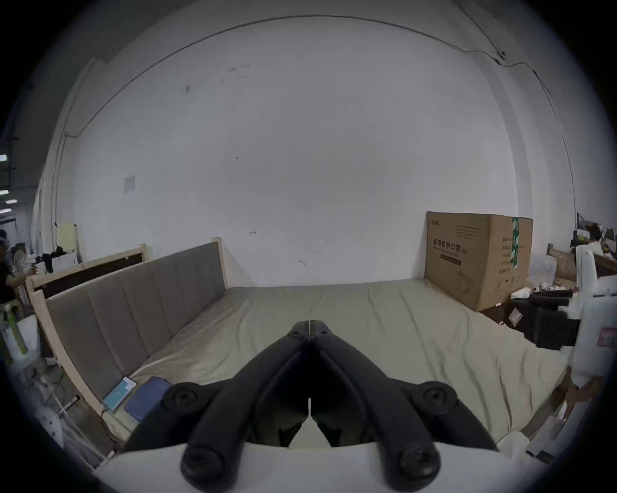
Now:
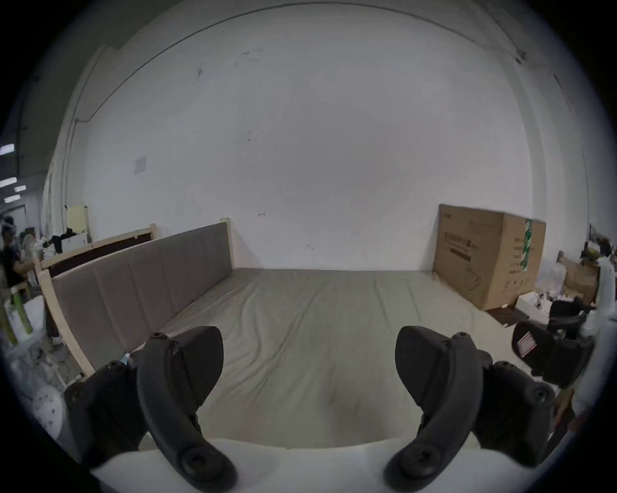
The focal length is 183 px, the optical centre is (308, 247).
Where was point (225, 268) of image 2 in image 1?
[218, 288]
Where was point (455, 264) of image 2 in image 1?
[446, 269]
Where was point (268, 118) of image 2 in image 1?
[256, 136]
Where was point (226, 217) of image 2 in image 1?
[216, 236]
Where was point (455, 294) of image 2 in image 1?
[448, 298]
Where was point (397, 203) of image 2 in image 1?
[385, 215]
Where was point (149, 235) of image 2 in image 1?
[140, 255]
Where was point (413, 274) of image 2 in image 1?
[406, 283]
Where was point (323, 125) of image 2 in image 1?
[310, 141]
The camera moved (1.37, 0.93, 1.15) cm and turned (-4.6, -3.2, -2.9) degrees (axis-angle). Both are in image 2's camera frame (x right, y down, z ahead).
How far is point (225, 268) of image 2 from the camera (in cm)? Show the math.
Same point in image 1: (218, 288)
Lens distortion: too large to triangulate
Depth ≈ 115.0 cm
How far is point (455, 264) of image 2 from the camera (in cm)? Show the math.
Same point in image 1: (446, 269)
Lens distortion: too large to triangulate
Depth ≈ 88.6 cm
